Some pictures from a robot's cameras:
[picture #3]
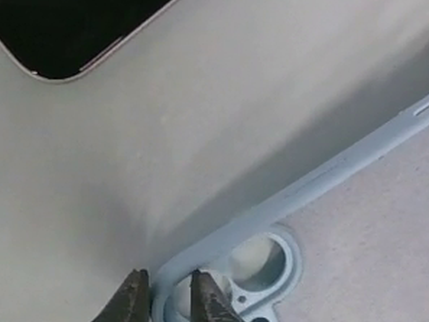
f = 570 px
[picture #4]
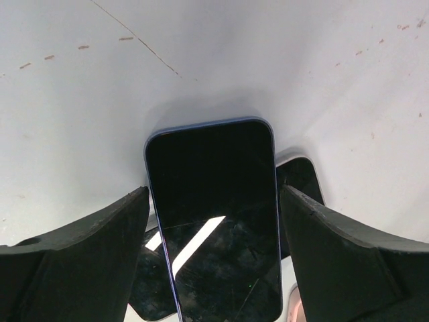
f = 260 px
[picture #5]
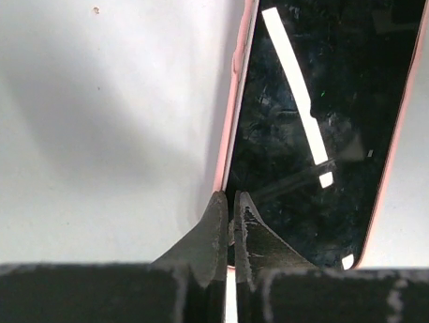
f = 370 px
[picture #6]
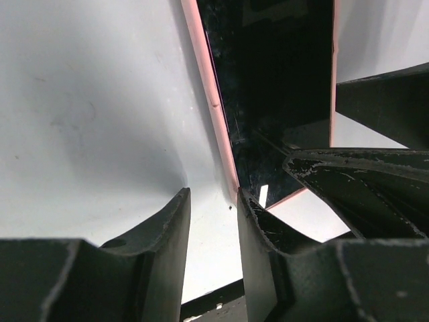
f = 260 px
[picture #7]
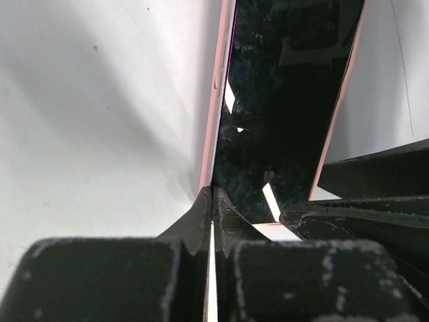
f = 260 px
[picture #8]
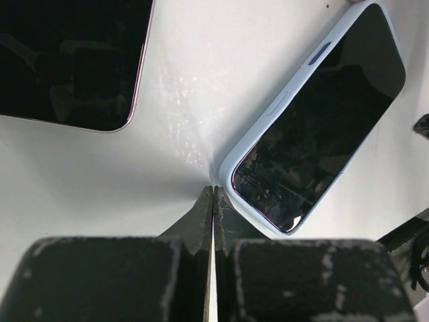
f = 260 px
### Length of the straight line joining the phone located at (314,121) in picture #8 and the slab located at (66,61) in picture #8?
About 13.6 cm

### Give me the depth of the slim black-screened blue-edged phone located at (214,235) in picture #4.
About 15.7 cm

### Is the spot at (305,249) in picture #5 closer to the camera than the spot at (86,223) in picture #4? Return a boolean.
False

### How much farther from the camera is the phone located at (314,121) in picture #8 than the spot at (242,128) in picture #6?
2.3 cm

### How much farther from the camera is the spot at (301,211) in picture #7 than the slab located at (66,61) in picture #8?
2.9 cm

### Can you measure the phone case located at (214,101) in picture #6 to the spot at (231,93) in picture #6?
About 0.9 cm

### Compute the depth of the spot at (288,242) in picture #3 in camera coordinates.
About 15.9 cm

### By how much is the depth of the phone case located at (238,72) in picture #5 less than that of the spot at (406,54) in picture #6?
4.6 cm

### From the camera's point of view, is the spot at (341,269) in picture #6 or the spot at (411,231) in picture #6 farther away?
The spot at (411,231) in picture #6

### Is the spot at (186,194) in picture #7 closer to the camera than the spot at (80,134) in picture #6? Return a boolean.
False

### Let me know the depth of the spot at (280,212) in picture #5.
About 14.3 cm

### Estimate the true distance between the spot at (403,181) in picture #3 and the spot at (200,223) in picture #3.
About 6.0 cm

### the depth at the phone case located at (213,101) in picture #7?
About 14.4 cm

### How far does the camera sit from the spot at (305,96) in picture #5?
About 13.4 cm

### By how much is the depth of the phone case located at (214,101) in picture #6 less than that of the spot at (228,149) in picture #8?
2.1 cm

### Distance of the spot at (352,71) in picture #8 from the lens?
About 16.3 cm

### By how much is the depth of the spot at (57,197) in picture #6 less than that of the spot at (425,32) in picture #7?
3.0 cm

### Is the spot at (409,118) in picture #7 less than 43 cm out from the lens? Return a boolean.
True

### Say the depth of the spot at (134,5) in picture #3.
About 13.3 cm

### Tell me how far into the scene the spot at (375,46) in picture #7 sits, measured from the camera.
About 15.0 cm

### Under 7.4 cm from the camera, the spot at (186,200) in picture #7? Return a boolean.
False

